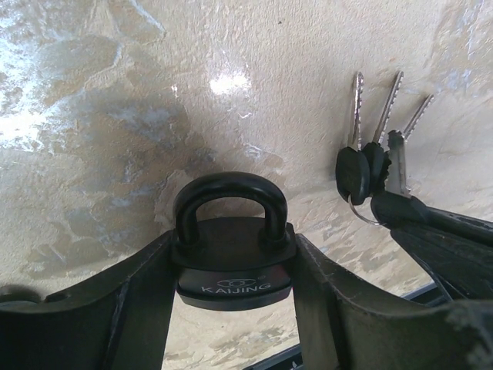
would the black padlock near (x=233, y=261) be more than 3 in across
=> No
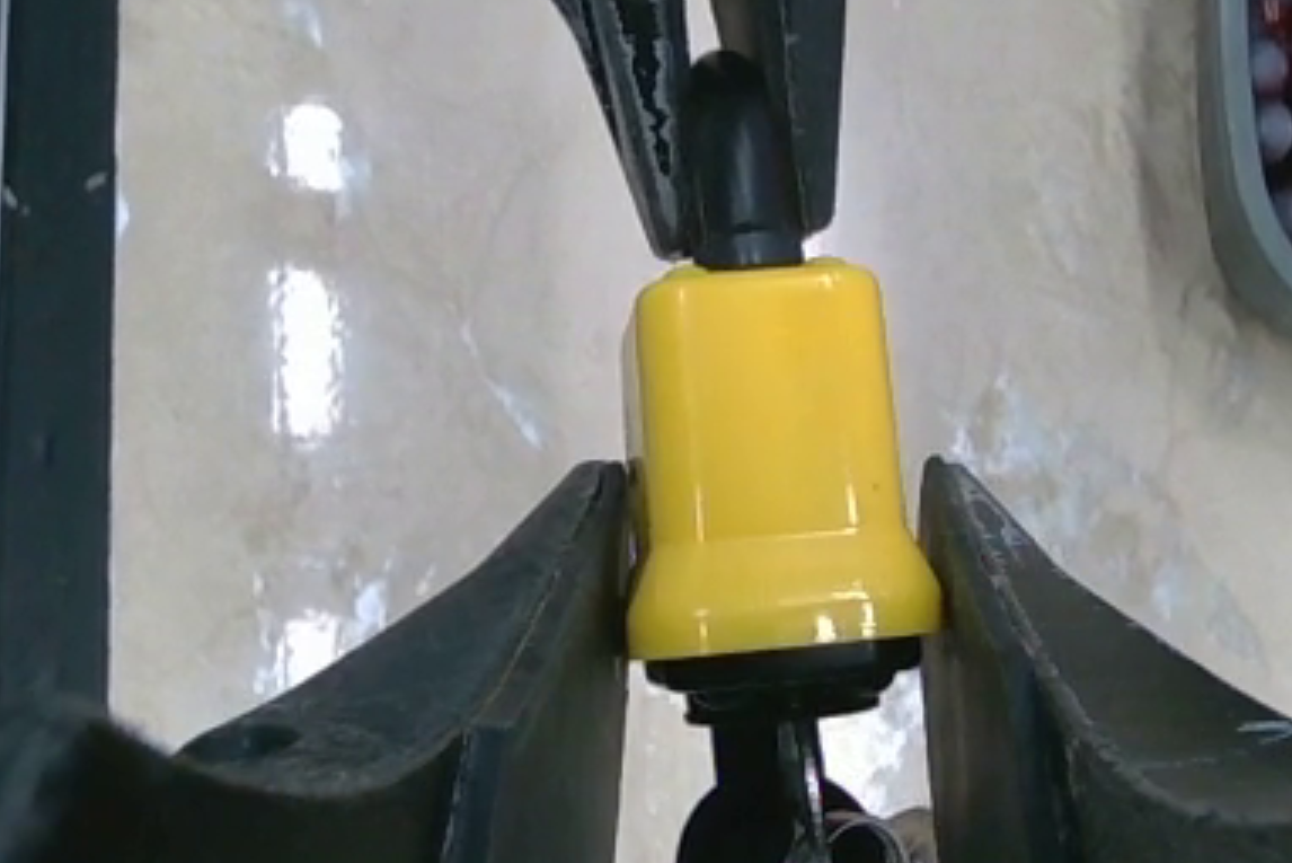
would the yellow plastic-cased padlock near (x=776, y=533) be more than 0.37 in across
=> Yes
